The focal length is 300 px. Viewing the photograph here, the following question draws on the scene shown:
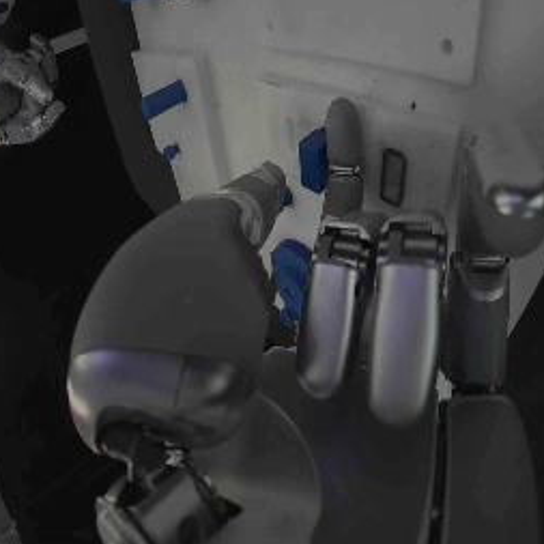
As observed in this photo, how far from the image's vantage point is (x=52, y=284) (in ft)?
3.490

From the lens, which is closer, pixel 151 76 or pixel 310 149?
pixel 310 149

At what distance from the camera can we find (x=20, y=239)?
0.981 meters

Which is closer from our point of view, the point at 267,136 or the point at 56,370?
the point at 267,136

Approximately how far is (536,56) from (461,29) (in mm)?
28

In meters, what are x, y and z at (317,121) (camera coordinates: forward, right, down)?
(0.138, 0.023, -0.060)

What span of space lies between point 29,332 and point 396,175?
135.8 centimetres

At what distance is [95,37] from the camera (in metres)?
0.429

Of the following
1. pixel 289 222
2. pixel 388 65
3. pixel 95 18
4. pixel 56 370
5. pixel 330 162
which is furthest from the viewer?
pixel 56 370

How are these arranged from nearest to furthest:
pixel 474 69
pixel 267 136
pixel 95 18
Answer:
pixel 474 69 → pixel 267 136 → pixel 95 18

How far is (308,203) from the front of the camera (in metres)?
0.193

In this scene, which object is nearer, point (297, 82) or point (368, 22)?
point (368, 22)

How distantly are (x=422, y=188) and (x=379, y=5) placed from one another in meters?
0.063

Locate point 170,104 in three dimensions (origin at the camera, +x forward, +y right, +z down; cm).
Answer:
(21.2, -8.3, -10.5)

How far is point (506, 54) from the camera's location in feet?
0.219

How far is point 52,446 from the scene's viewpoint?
93.4 cm

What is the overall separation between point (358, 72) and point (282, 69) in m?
0.050

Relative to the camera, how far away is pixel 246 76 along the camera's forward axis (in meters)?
0.172

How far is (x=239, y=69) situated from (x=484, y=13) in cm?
14.9

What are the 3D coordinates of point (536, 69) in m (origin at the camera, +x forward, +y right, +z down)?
(0.062, 0.087, -0.047)

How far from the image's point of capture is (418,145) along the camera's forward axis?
0.104m

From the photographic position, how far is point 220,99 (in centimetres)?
20.7

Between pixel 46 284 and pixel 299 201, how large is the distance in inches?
50.62
